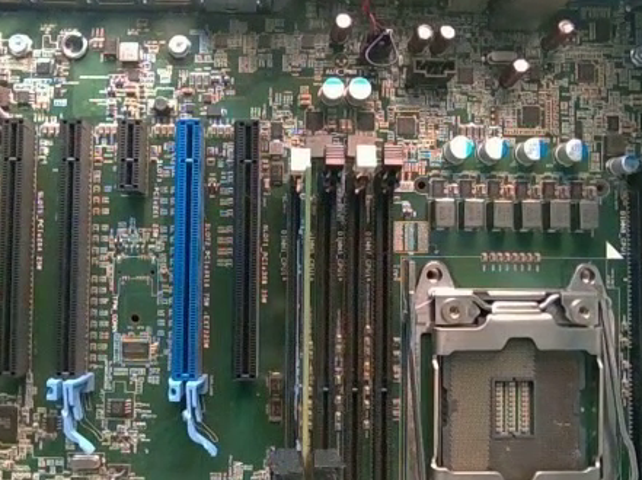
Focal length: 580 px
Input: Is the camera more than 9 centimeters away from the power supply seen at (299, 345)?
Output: not in the image
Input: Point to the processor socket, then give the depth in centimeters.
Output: (513, 399), 20.8 centimeters
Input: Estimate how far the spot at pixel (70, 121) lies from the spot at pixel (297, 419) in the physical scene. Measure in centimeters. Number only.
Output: 13.1
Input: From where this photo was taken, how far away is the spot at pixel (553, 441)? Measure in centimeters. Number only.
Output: 20.9
